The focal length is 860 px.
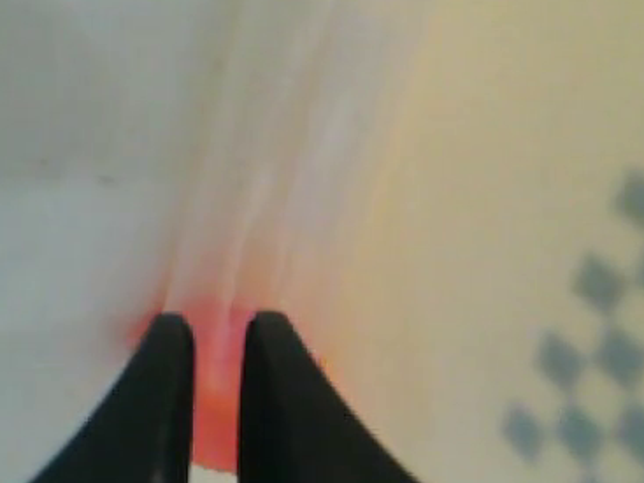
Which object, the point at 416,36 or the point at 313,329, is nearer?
the point at 416,36

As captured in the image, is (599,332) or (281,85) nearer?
(599,332)

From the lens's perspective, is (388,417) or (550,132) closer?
(550,132)

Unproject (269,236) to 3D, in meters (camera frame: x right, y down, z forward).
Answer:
(-0.009, -0.001, 0.155)

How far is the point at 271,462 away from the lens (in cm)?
9.5

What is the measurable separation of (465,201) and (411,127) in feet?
0.055

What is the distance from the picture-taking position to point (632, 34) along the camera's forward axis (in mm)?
109

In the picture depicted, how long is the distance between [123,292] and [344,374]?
1.71 inches

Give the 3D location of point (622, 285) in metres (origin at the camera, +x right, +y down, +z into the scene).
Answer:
(0.037, 0.005, 0.114)

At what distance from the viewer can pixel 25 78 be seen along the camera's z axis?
12.0 centimetres

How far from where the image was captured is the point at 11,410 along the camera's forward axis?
15.5 centimetres

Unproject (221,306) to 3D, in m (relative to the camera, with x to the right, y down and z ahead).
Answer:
(-0.018, 0.012, 0.159)

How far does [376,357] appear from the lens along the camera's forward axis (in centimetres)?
15.5

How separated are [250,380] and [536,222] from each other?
45 millimetres

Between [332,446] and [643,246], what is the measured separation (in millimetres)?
49

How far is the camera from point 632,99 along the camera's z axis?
11.0 cm

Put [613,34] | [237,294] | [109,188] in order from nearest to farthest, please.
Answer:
[613,34]
[109,188]
[237,294]

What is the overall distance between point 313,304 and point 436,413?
32 mm

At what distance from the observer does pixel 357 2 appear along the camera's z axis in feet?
0.443

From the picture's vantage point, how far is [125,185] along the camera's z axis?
138mm

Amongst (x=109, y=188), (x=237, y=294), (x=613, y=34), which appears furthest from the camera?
(x=237, y=294)

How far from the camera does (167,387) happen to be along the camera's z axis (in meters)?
0.095
